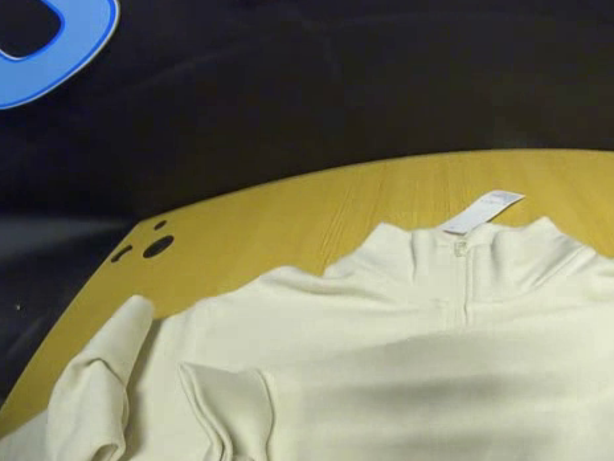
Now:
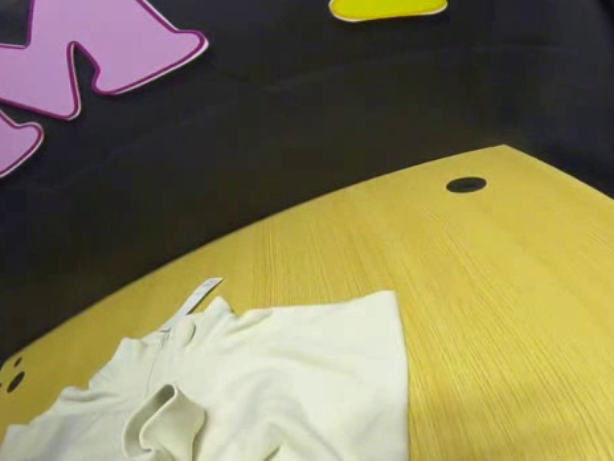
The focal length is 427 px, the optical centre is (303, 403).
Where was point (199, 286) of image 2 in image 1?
[485, 195]
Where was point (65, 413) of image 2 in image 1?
[275, 308]
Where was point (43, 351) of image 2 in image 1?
[204, 218]
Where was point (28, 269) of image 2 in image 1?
[233, 112]
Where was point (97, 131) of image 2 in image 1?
out of view
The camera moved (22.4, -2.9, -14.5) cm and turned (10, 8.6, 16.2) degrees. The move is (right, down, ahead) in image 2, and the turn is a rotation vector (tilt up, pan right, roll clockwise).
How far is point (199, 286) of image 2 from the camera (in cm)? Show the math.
Same point in image 1: (485, 195)
Lens distortion: too large to triangulate
Depth by eye ~ 58.8 cm
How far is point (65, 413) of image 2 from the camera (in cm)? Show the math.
Same point in image 1: (275, 308)
Lens distortion: too large to triangulate
Depth by eye ~ 51.3 cm
